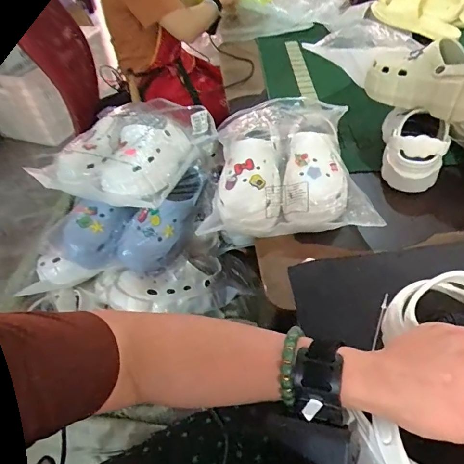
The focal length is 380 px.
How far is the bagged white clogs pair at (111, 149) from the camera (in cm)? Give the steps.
Edge pixels: (67, 193), (201, 106)
True size ≈ 33.0 cm
Size in pixels = sqrt((201 - 67)^2 + (193 - 106)^2) = 160 px
Depth = focal length * true size / size in pixels = 380 * 33.0 / 160 = 78.4 cm
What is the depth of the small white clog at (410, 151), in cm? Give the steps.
Edge pixels: (416, 109), (416, 193)
True size ≈ 16.2 cm
Size in pixels = 193 - 109 = 84 px
Depth = focal length * true size / size in pixels = 380 * 16.2 / 84 = 73.3 cm
